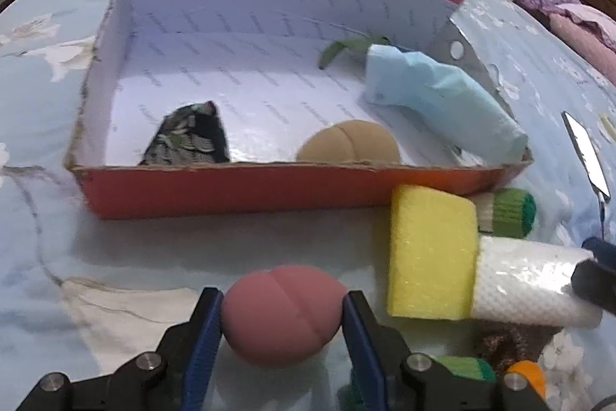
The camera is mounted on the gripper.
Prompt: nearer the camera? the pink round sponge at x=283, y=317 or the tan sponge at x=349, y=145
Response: pink round sponge

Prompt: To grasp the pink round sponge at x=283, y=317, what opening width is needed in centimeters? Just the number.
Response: 4.1

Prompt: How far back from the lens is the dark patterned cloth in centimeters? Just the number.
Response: 14.7

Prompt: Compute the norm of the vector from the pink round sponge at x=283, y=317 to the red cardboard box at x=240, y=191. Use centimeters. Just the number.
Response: 6.5

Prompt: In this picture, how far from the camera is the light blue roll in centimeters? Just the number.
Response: 19.5

